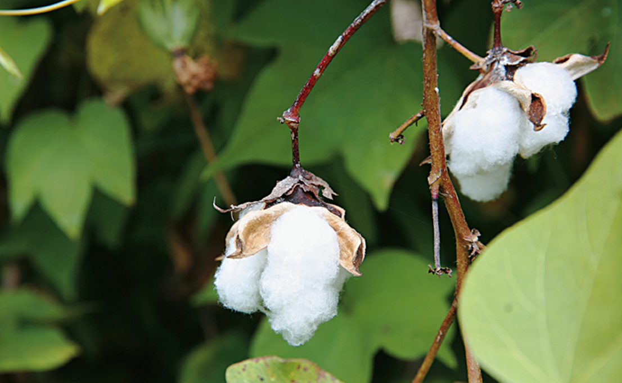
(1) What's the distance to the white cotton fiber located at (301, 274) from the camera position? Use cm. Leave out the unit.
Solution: 27.5
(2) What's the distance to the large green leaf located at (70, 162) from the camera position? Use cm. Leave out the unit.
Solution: 52.2
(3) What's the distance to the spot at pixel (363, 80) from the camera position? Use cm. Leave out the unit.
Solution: 46.2
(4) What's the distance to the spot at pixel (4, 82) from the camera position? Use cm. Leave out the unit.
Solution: 46.9
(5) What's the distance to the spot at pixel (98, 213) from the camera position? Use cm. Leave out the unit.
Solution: 60.0
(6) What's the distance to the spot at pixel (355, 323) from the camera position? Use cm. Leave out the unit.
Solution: 46.4
